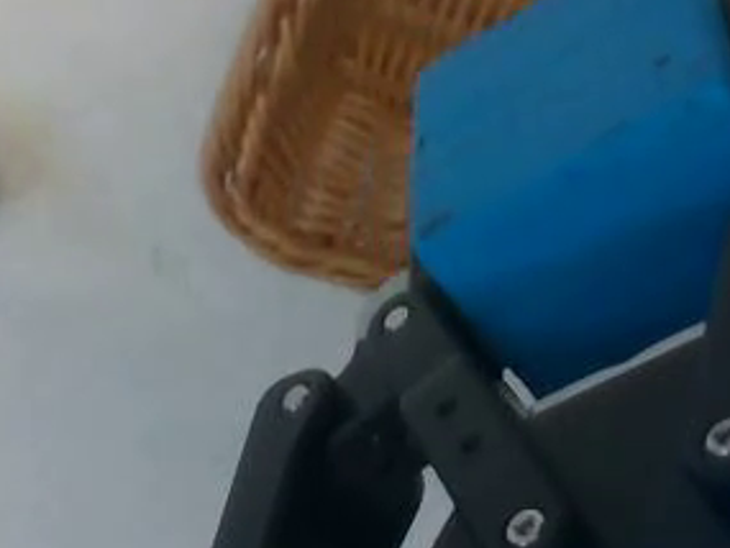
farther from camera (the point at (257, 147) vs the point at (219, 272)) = the point at (219, 272)
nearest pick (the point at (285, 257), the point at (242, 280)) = the point at (285, 257)
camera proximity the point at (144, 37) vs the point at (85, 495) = the point at (144, 37)
